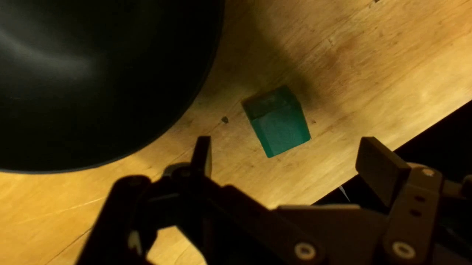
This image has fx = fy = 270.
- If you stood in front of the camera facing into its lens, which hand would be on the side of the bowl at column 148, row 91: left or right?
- Right
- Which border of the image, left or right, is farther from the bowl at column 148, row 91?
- Right
